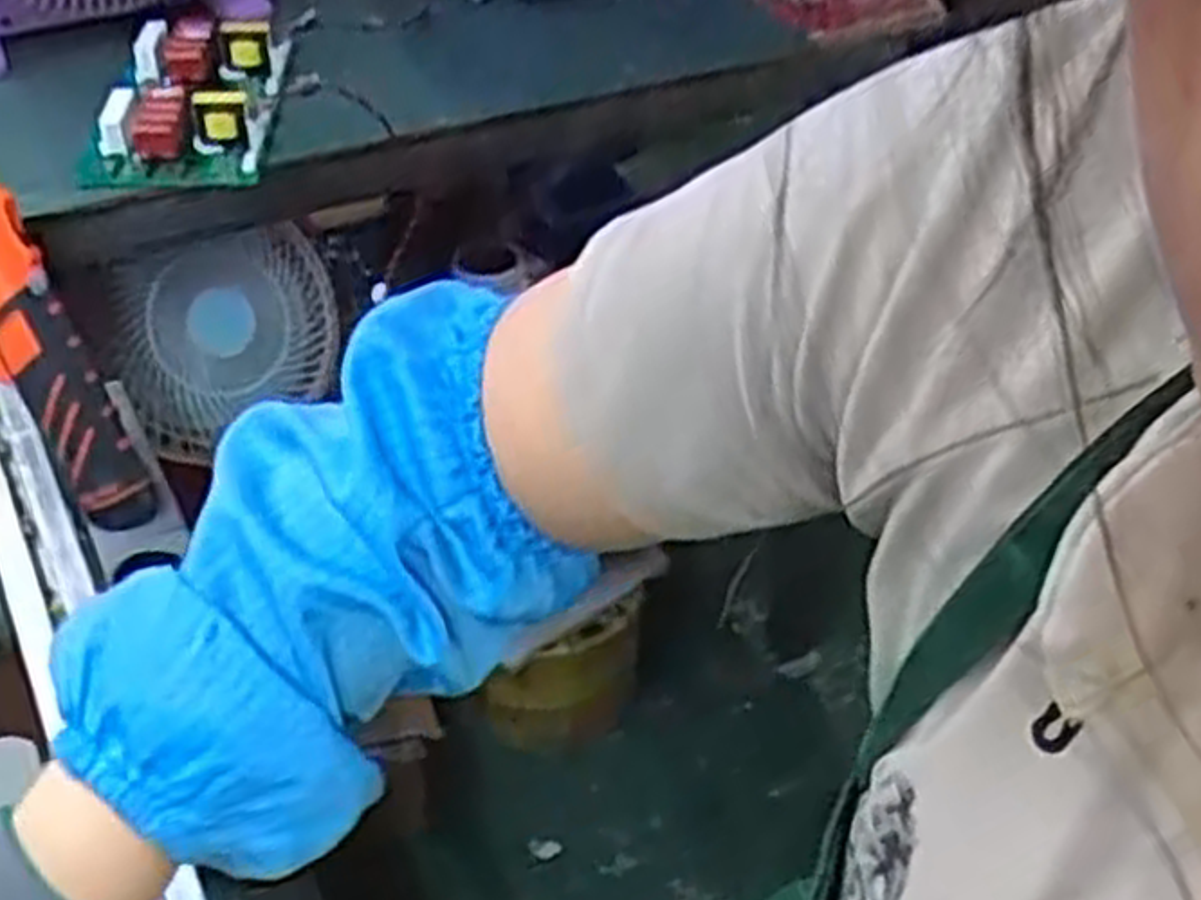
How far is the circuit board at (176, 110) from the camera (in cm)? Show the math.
Opposite edges: (102, 100), (281, 99)
Real span ~ 12.3 cm
Span in pixels = sqrt((281 - 102)**2 + (100 - 99)**2) = 179 px
Focal length ~ 1340 px
Depth = focal length * real span / span in pixels = 1340 * 12.3 / 179 = 92.1 cm
